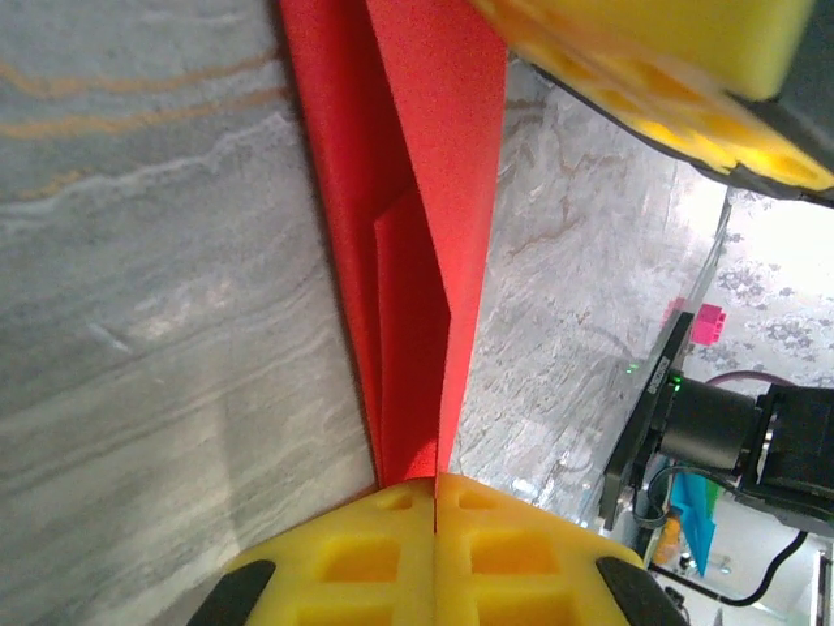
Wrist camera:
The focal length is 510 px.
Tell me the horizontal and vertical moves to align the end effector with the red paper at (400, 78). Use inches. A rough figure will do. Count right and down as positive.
+0, -3
